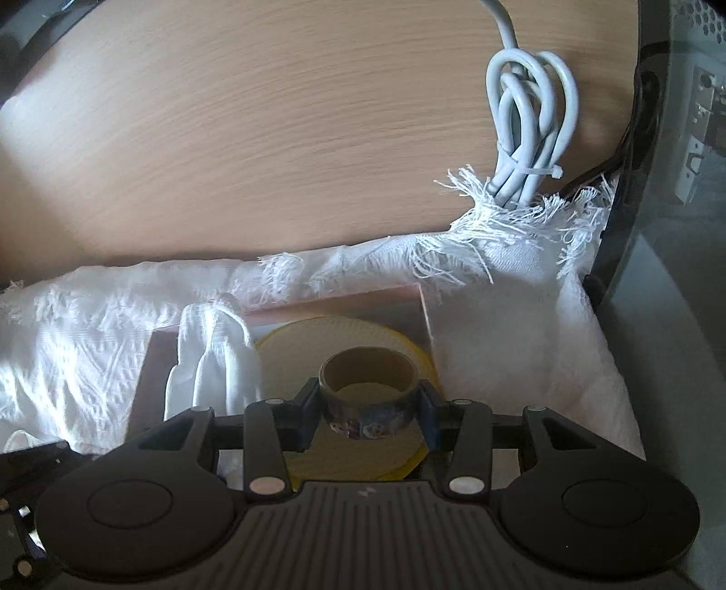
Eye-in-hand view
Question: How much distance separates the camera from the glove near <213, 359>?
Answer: 156 millimetres.

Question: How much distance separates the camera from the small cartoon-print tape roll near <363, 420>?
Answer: 113 millimetres.

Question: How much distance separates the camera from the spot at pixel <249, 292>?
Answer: 231 millimetres.

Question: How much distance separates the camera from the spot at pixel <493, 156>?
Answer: 184 millimetres.

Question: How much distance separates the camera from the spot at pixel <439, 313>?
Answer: 202 millimetres.

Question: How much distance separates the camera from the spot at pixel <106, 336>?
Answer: 235 millimetres.

